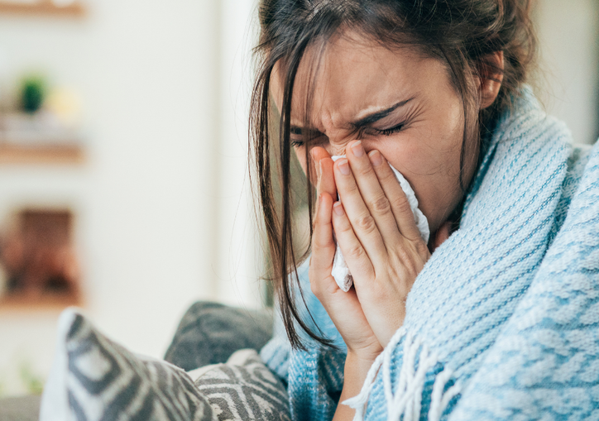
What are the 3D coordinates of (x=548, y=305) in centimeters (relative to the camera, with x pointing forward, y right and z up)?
(54, 22, -9)

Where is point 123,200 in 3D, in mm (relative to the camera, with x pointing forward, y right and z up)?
(2344, -687, 39)

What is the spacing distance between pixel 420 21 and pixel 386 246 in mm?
277

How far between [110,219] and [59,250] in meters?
0.22

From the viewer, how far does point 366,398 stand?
2.09 ft

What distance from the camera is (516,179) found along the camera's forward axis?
696 mm

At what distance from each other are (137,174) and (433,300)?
1907 millimetres

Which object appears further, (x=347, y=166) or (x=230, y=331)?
(x=230, y=331)

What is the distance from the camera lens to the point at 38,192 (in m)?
2.31

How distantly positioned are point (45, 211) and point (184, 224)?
1.74 ft

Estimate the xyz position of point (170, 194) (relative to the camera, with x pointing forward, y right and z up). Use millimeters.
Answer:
(2353, -508, 62)

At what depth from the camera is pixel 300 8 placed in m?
0.75

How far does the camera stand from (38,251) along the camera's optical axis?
2.25m

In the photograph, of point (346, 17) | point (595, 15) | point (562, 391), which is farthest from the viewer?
point (595, 15)

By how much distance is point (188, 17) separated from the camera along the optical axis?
2.32 metres

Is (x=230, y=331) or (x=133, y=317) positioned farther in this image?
(x=133, y=317)

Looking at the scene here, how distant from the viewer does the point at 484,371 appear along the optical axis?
521mm

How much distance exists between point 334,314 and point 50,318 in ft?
6.04

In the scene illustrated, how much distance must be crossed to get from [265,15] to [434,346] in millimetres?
491

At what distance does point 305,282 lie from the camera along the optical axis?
940 mm

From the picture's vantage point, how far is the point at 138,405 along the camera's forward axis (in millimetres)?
467

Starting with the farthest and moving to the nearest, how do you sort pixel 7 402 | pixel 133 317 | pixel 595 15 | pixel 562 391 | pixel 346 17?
pixel 133 317 > pixel 595 15 > pixel 7 402 > pixel 346 17 > pixel 562 391

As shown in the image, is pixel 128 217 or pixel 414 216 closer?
pixel 414 216
